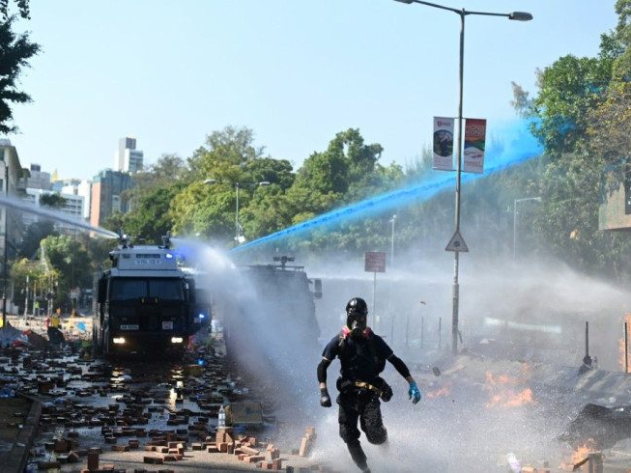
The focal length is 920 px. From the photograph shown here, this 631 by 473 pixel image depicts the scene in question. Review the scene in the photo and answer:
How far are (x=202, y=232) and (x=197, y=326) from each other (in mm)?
42647

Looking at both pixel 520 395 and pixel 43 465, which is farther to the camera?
pixel 520 395

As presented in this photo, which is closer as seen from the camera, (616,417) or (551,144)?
(616,417)

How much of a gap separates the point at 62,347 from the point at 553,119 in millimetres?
23845

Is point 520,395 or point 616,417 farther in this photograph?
point 520,395

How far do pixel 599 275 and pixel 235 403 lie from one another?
1758 inches

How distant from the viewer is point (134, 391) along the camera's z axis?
18.3 meters

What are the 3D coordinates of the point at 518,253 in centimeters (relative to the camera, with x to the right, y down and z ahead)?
(1510, 126, 6807)

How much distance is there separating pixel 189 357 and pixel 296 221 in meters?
36.8

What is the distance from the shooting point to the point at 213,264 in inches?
1365

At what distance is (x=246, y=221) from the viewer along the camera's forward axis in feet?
226

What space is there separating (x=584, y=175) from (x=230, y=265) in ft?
90.3

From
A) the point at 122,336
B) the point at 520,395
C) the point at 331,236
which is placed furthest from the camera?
the point at 331,236

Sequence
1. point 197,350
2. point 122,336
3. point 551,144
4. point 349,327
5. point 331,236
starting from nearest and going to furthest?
point 349,327 → point 122,336 → point 197,350 → point 551,144 → point 331,236

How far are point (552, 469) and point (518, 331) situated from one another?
31725 mm

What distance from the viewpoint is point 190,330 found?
85.1ft

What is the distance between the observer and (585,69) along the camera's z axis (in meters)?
41.7

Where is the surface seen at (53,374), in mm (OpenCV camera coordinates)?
(-6321, 3324, 22219)

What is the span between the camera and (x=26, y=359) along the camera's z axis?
2538cm

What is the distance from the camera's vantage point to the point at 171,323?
25.3 meters

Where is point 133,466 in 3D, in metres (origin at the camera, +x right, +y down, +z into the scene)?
(-1.92, 2.44, 9.74)

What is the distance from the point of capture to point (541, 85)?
6525 cm

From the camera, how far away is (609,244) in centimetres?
5342
